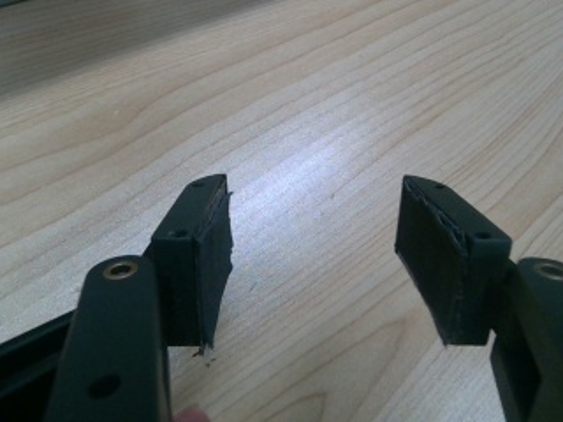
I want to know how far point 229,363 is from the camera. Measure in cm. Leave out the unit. 12.3
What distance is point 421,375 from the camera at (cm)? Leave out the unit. 13.3
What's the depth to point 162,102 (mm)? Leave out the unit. 159
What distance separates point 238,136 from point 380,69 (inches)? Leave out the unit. 3.4
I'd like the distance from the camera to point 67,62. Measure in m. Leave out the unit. 0.157
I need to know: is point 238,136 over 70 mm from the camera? yes
